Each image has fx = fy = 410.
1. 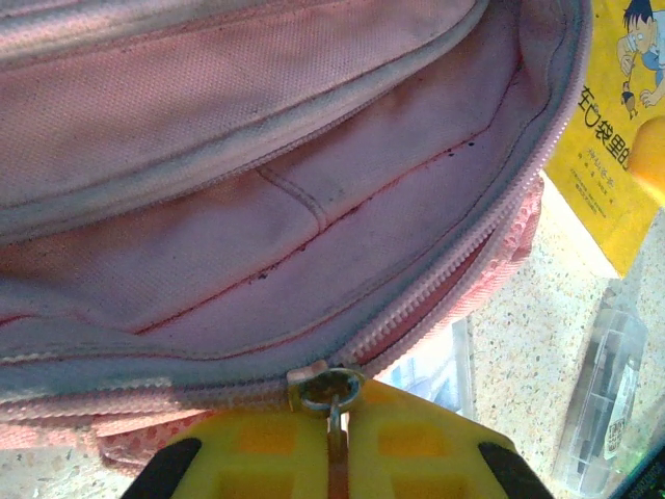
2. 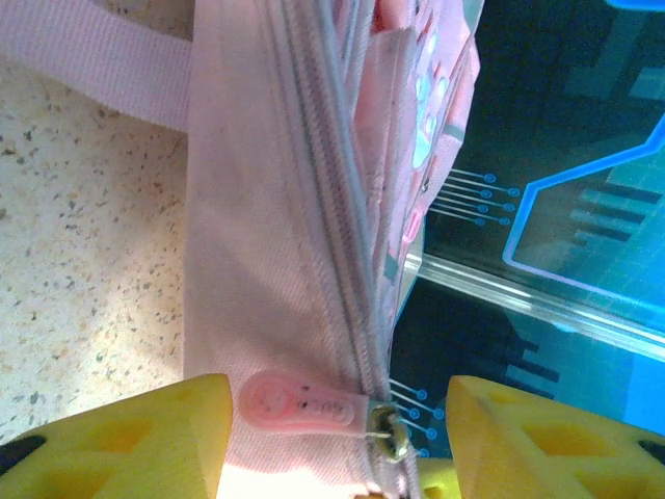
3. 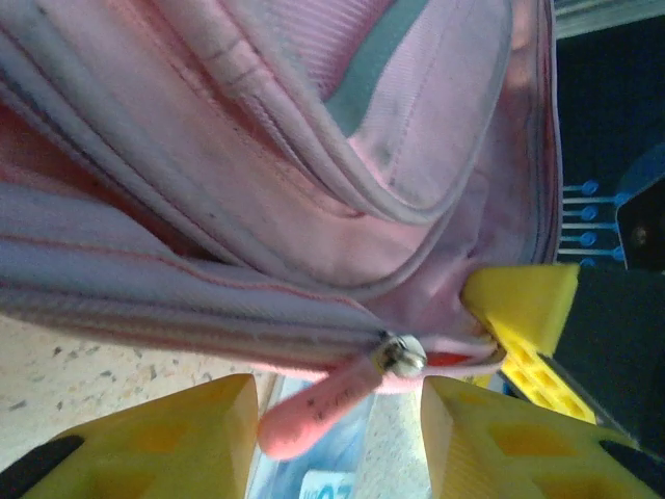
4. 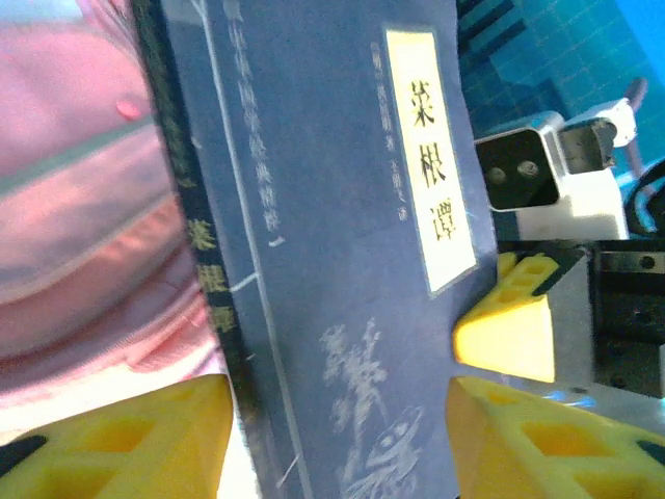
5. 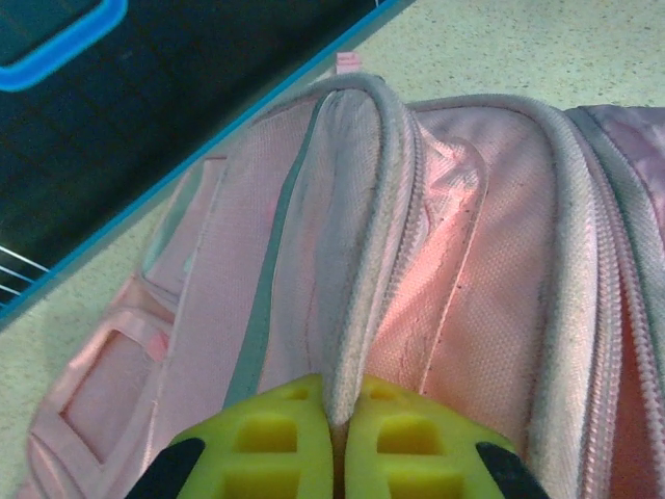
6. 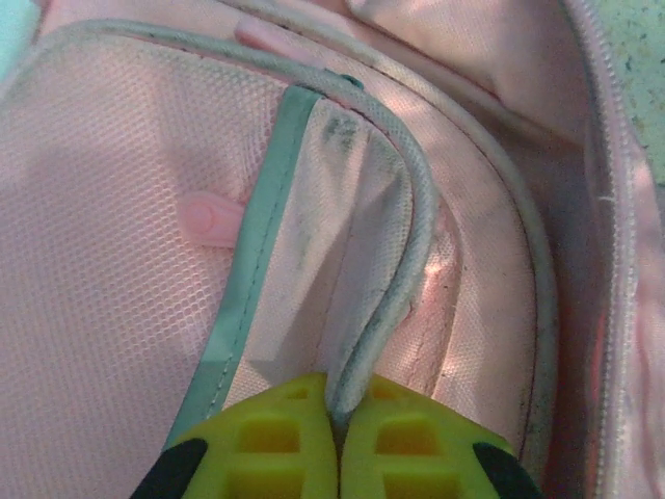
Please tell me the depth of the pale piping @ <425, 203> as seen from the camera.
83 mm.
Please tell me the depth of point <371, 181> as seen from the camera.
89 mm.
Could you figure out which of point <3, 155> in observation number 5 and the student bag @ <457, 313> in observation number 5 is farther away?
Point <3, 155> in observation number 5.
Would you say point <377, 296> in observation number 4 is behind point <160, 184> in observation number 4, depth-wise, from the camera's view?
No.
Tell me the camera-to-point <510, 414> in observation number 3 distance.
70 mm.
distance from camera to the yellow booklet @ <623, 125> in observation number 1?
260 mm.
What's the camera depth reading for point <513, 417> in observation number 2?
69 mm.
